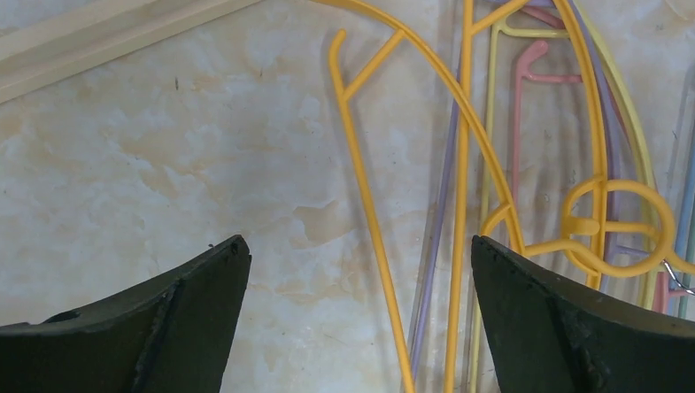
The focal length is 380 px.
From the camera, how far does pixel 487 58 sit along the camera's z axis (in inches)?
10.73

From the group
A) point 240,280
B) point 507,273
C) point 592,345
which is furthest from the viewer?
point 240,280

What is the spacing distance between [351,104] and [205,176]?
0.111m

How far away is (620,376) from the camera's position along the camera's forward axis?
63 millimetres

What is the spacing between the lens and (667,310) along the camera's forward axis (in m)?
0.287

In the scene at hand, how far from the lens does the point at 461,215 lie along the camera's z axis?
0.267 metres

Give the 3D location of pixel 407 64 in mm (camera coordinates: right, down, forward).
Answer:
(43, -93, 269)

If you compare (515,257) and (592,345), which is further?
(515,257)

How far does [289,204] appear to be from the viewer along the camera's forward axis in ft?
0.871

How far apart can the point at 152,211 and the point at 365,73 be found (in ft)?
0.562

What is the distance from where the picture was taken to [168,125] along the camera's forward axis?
10.17 inches

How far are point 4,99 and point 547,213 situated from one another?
37.3 cm

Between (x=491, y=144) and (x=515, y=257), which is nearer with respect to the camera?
(x=515, y=257)

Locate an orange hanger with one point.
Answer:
(365, 191)

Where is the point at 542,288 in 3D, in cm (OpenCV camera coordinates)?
(4.7, 2.3, 9.1)

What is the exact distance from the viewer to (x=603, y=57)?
0.249 metres

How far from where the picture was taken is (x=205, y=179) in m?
0.261

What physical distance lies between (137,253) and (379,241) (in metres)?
0.163
